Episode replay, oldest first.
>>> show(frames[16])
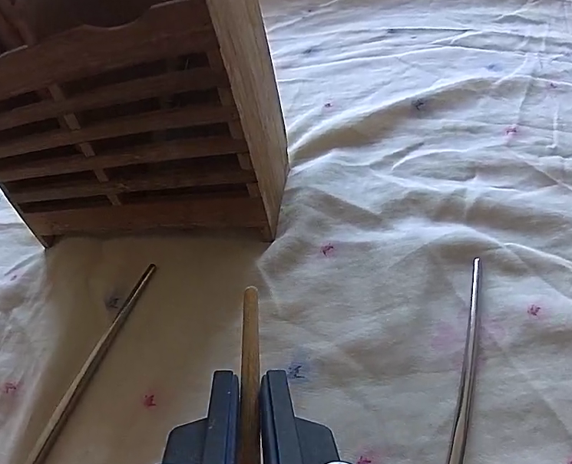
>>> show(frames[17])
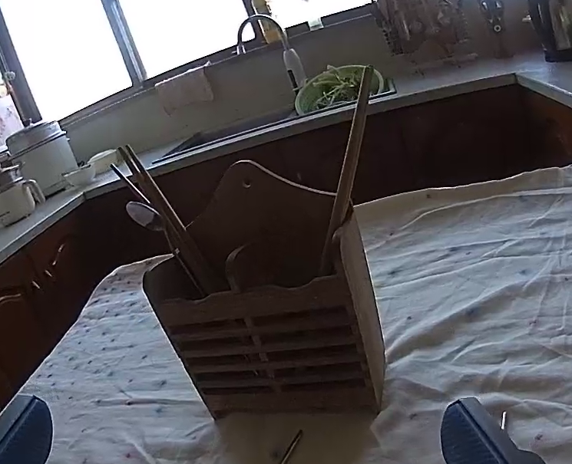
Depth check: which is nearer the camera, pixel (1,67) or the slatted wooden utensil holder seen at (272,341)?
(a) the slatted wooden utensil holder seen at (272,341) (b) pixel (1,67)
a
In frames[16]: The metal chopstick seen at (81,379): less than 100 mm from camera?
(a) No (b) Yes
a
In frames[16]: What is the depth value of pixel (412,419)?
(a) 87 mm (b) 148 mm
b
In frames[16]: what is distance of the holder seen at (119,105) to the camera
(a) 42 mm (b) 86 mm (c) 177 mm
c
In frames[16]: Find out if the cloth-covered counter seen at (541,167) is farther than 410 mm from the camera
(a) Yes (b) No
b
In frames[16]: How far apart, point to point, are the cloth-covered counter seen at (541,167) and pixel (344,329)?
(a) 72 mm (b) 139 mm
b
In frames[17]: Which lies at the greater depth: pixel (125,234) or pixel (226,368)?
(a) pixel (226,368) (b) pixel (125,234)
b
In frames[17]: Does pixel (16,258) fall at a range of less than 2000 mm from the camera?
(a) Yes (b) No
a
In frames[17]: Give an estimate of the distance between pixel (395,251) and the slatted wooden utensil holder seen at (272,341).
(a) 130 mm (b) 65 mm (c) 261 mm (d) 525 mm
c
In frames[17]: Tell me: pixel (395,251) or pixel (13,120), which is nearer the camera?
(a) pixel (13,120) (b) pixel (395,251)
b
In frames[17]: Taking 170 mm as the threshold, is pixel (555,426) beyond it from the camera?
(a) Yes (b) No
a
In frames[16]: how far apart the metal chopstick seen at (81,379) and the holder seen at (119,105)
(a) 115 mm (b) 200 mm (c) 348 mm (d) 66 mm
a
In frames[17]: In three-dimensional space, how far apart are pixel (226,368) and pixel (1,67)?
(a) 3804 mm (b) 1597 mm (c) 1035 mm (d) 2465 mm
d
